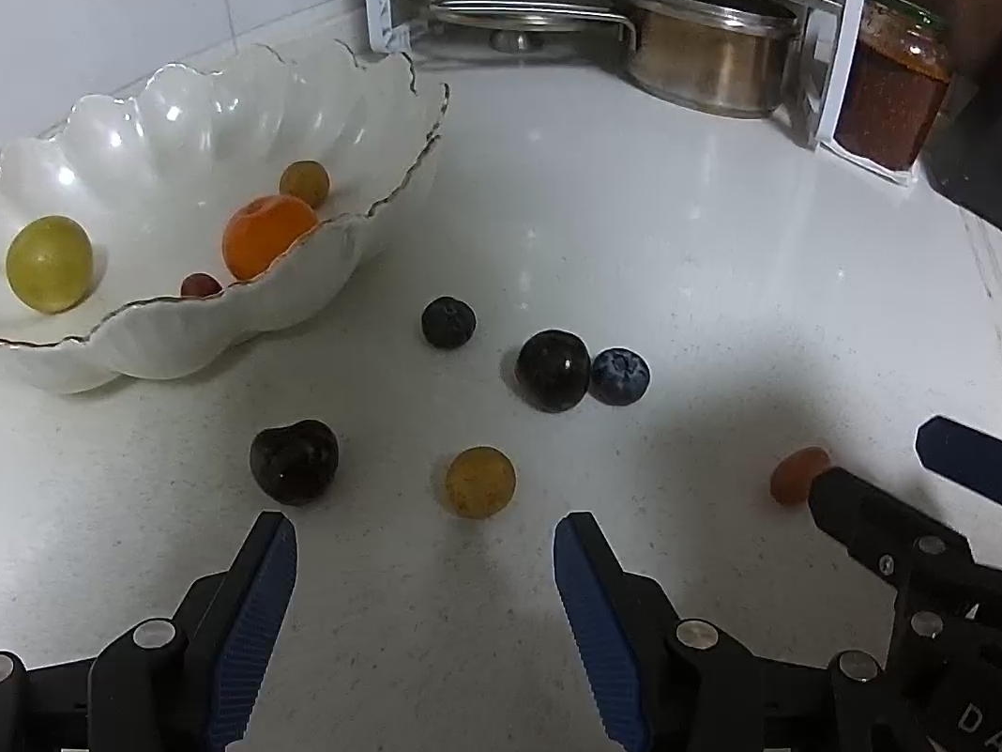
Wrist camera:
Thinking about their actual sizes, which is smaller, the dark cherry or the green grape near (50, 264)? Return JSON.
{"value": "dark cherry"}
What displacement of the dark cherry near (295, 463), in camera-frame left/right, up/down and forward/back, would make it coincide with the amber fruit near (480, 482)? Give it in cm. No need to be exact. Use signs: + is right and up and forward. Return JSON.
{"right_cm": 6, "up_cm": 0, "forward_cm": 0}
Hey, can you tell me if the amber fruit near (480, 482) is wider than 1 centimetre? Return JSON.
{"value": true}
